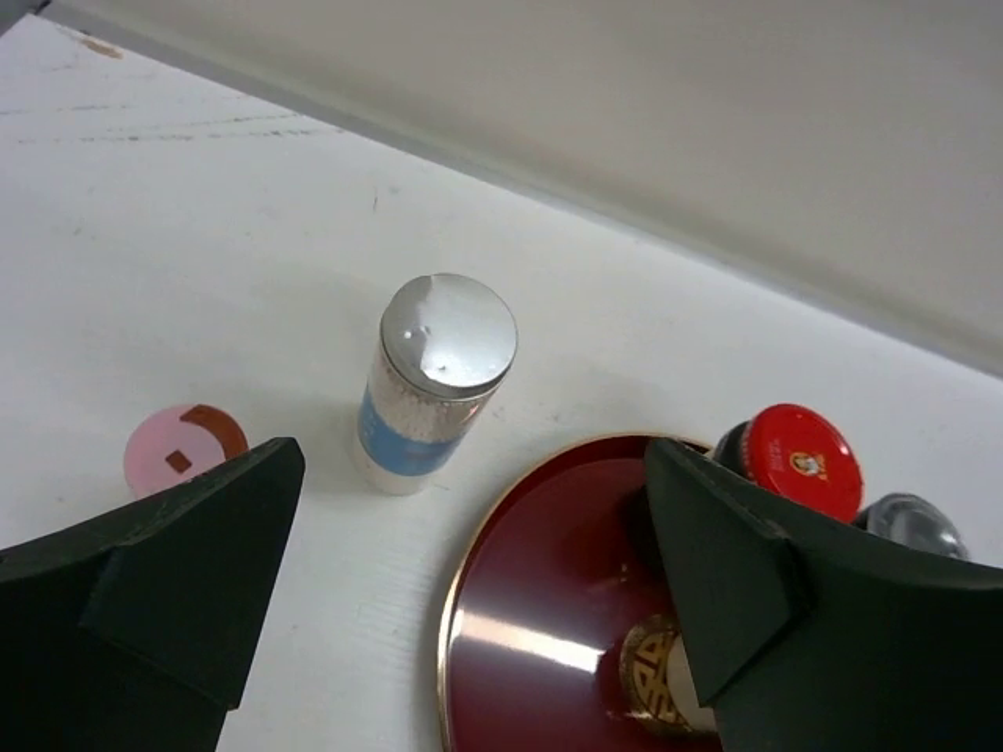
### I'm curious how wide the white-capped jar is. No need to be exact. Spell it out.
five centimetres

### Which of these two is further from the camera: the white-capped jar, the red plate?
the red plate

